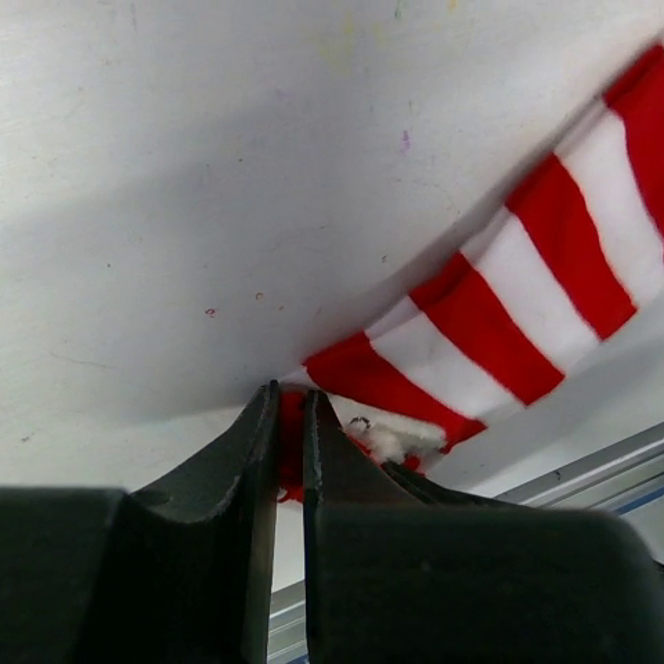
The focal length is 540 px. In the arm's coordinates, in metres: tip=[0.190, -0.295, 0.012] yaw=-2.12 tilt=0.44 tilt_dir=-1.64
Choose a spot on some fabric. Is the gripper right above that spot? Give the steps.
Fabric: at (656, 172)
Where the gripper would land: (288, 385)
Gap right in the image ≈ 0.105 m
Gap up in the image ≈ 0.051 m
Image right, in the arm's axes = (cos(yaw), sin(yaw)) = (cos(-2.12), sin(-2.12)) = (-0.522, -0.853)
Image up, in the arm's axes = (-sin(yaw), cos(yaw)) = (0.853, -0.522)
Move = gap right · image right + gap up · image up = 0.105 · (-0.522, -0.853) + 0.051 · (0.853, -0.522) = (-0.011, -0.116) m
Goal = tip + move = (0.190, -0.295) + (-0.011, -0.116) = (0.179, -0.411) m
Distance to move = √((-0.011)² + (-0.116)²) = 0.117 m
Lined up (within 0.02 m)? 0.117 ≥ 0.02, so no
